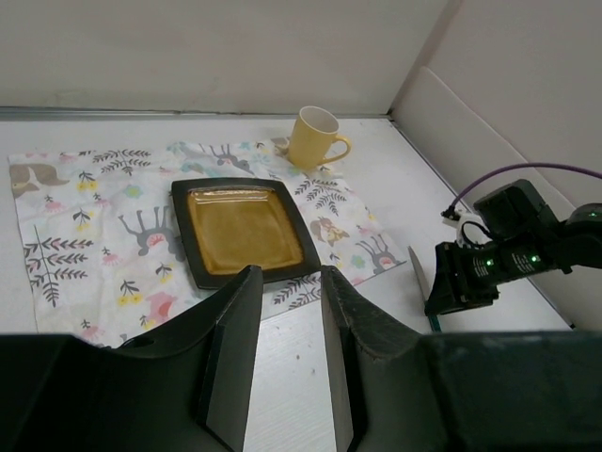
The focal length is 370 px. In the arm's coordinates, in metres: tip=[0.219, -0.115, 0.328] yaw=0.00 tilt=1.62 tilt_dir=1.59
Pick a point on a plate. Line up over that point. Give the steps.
Plate: pixel (237, 221)
Spot straight below the gripper: (190, 445)
Gap right in the image ≈ 0.011 m
Gap up in the image ≈ 0.313 m
Image right, in the arm's axes = (cos(yaw), sin(yaw)) = (cos(0.00), sin(0.00)) = (1.000, 0.000)
Image up, in the arm's axes = (-sin(yaw), cos(yaw)) = (0.000, 1.000)
Move = gap right × image right + gap up × image up = 0.011 × (1.000, 0.000) + 0.313 × (0.000, 1.000) = (0.011, 0.313) m
Target = tip + move = (0.219, -0.115) + (0.011, 0.313) = (0.230, 0.198) m
Length of the move = √(0.011² + 0.313²) = 0.313 m
Already lined up (within 0.02 m)? 0.313 ≥ 0.02, so no
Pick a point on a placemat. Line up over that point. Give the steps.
Placemat: pixel (109, 273)
Spot straight below the gripper: (190, 445)
Gap right in the image ≈ -0.136 m
Gap up in the image ≈ 0.180 m
Image right, in the arm's axes = (cos(yaw), sin(yaw)) = (cos(0.00), sin(0.00)) = (1.000, 0.000)
Image up, in the arm's axes = (-sin(yaw), cos(yaw)) = (0.000, 1.000)
Move = gap right × image right + gap up × image up = -0.136 × (1.000, 0.000) + 0.180 × (0.000, 1.000) = (-0.136, 0.180) m
Target = tip + move = (0.219, -0.115) + (-0.136, 0.180) = (0.083, 0.065) m
Length of the move = √((-0.136)² + 0.180²) = 0.226 m
Already lined up (within 0.02 m)? 0.226 ≥ 0.02, so no
